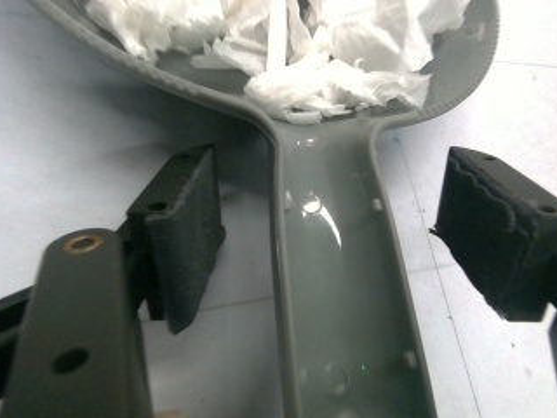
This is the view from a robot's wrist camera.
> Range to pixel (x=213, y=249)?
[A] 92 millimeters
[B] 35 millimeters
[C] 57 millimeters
[A]
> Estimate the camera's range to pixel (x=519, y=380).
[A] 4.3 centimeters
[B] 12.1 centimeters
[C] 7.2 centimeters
[B]
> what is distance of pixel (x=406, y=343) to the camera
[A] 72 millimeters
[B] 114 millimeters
[A]
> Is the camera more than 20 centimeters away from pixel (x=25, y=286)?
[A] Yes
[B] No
[B]
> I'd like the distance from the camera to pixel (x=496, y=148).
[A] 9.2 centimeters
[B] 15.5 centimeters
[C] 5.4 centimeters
[B]
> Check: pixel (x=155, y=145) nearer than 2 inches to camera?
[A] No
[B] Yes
[A]
